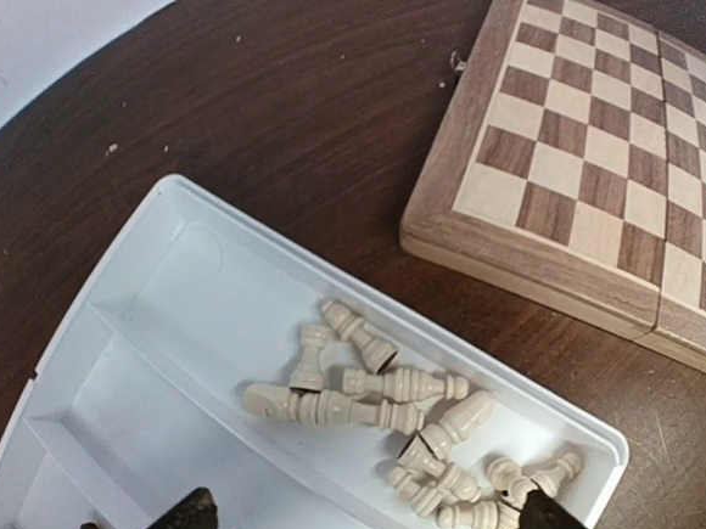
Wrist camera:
[INFO] lateral correction for the checkered wooden board at pixel 580,185 (centimetres; count right as positive): 11.6
[INFO] the white tray at pixel 128,420 left-right relation to gripper: left
[INFO] the cream-white pawn at pixel 376,352 side-to-side offset (centimetres; positive means right): 0.3
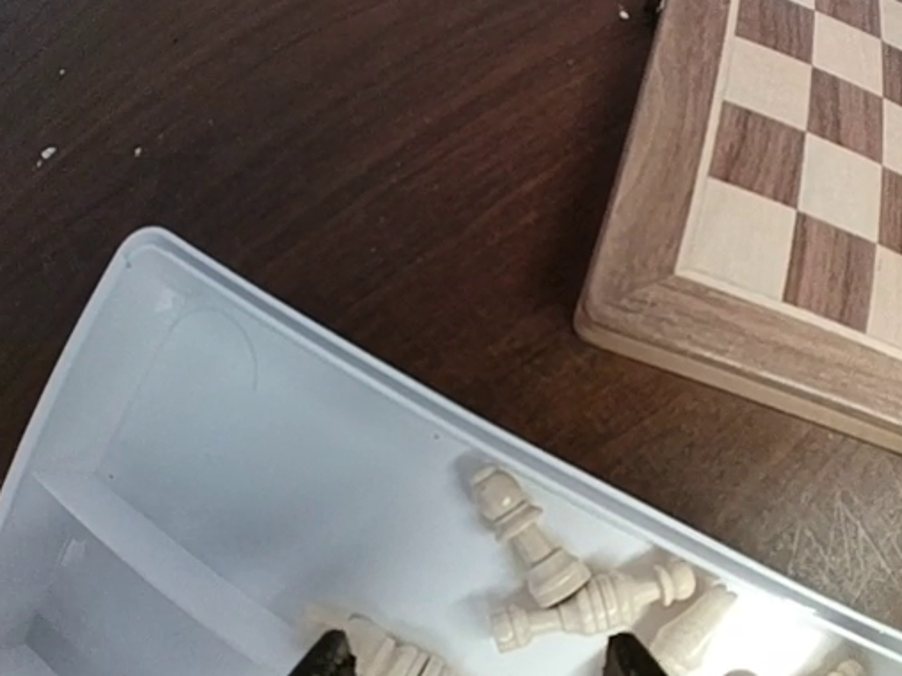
[INFO] lateral correction for the cream-white pawn at pixel 554,575 (centimetres; count right as positive): 2.0
[INFO] the checkered wooden board at pixel 845,214 left-right relation to gripper: right
[INFO] the white tray at pixel 226,468 side-to-side offset (centimetres; positive means right): -8.0
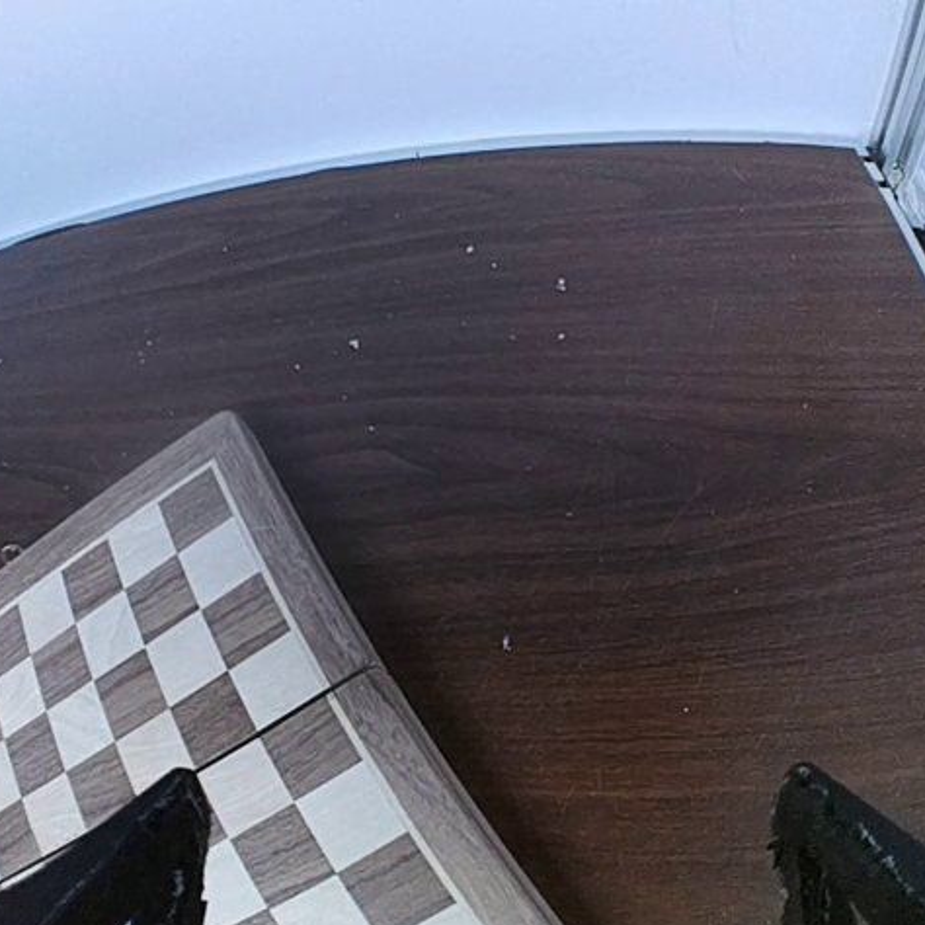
[INFO] lateral correction for the checkered wooden board at pixel 149,654 (centimetres; count right as positive): -13.9
